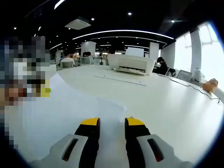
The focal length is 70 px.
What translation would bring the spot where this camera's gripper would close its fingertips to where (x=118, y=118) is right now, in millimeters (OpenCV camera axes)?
(0, 8, 1)

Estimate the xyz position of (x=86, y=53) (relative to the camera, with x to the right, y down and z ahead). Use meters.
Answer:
(-1.207, -1.435, 3.062)

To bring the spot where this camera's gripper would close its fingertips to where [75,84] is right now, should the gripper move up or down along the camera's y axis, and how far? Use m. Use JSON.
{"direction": "up", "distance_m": 0.060}

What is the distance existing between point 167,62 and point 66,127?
5.594 meters

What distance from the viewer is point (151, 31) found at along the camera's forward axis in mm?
2661

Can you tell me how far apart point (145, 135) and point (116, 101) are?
0.133 metres

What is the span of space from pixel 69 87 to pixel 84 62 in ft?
9.569

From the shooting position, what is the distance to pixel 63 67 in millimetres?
2099

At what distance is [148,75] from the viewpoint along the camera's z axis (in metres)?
0.585

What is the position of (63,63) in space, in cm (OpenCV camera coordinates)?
(-167.4, -72.0, 203.6)

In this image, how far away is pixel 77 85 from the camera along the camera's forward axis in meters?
0.263

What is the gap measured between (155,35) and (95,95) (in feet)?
16.830

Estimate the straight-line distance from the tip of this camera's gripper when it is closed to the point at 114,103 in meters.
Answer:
0.051

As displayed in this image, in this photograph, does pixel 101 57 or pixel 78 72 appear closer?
pixel 78 72

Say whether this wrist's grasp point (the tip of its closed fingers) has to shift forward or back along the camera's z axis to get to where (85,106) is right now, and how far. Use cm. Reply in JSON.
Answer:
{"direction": "forward", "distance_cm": 2.8}

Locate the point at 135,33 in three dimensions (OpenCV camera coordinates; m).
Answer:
(1.478, -3.300, 3.746)

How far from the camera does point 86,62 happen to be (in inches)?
110.96

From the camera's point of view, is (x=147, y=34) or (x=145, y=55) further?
(x=145, y=55)

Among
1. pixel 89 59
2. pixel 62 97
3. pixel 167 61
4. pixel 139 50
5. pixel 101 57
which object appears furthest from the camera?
pixel 167 61

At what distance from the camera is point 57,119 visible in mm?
100

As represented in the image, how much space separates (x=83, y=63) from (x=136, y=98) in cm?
307.0

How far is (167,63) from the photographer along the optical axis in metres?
3.765

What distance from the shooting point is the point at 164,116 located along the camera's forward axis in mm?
126

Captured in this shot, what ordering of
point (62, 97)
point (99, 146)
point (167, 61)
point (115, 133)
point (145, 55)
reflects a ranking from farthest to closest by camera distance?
point (145, 55) > point (167, 61) > point (62, 97) > point (115, 133) > point (99, 146)

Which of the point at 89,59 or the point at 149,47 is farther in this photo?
the point at 149,47

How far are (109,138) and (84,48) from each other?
666.0 centimetres

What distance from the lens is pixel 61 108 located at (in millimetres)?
131
